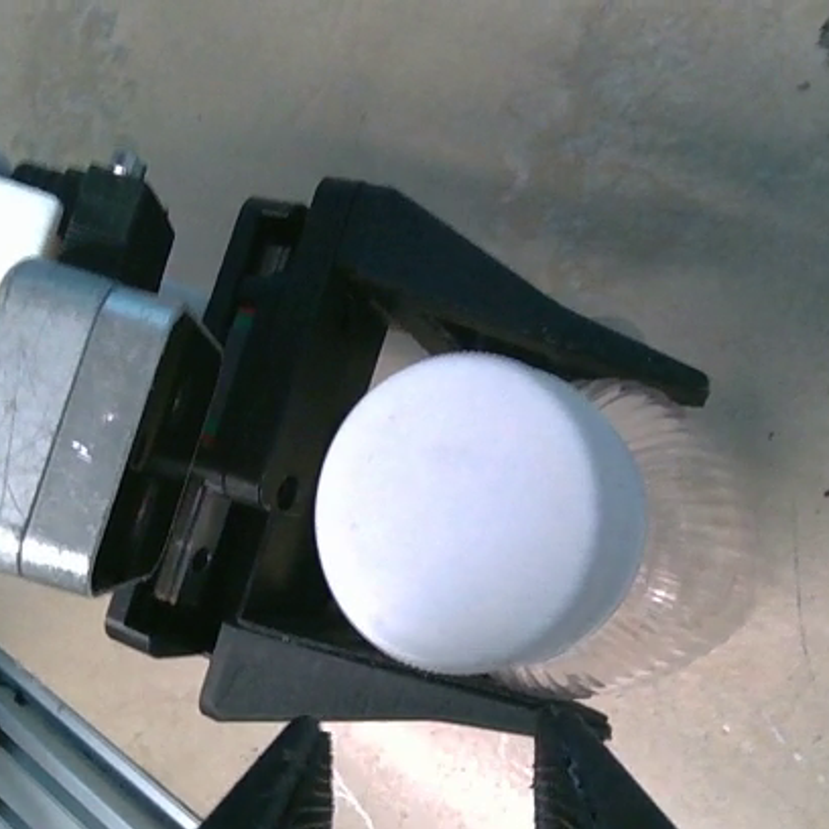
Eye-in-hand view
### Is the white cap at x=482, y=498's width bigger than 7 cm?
nope

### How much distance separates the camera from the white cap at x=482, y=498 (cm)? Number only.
9.2

